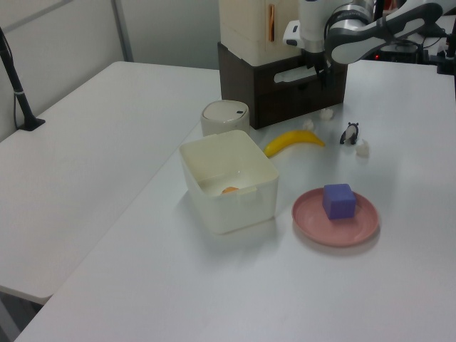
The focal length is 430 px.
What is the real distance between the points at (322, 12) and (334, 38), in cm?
8.0
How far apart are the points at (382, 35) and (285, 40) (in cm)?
29.0
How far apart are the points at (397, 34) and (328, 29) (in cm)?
19.7
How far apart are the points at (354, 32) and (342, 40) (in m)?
0.031
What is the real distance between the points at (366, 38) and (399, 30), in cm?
6.8
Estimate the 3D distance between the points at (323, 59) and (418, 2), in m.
0.330
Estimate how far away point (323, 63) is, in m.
1.205
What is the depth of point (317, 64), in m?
1.228
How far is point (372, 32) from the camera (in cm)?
94.8
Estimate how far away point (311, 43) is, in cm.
112.3
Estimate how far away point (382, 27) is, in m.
0.934
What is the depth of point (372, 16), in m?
1.021
